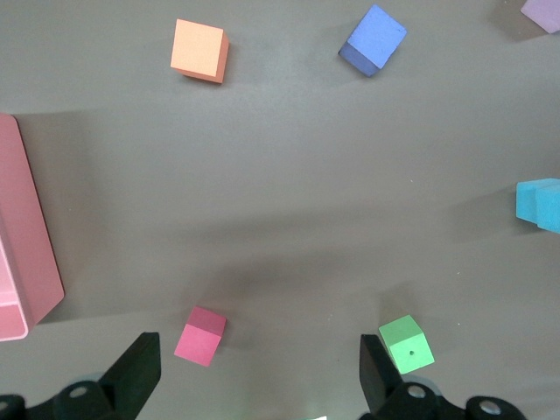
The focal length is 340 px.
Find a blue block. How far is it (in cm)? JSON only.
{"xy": [547, 203], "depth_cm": 48.7}
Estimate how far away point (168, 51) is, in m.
0.486
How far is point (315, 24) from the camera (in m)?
0.487
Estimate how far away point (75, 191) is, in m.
0.525
